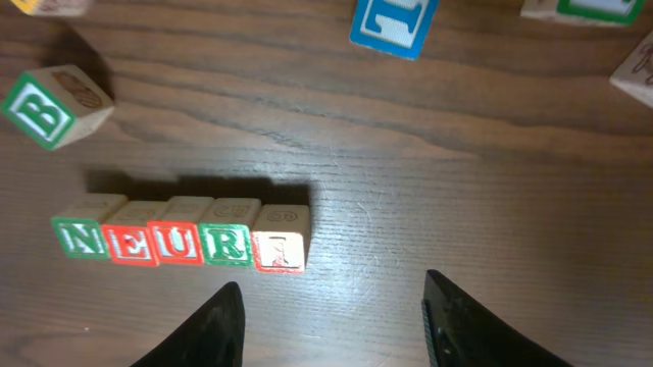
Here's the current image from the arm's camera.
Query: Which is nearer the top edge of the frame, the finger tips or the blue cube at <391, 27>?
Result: The blue cube at <391, 27> is nearer the top of the frame than the finger tips.
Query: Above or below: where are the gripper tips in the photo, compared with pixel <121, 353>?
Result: In the photo, the gripper tips are above pixel <121, 353>.
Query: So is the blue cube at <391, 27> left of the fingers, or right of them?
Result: Should be right.
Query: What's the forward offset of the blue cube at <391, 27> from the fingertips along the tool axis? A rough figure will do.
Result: Approx. 8 cm.
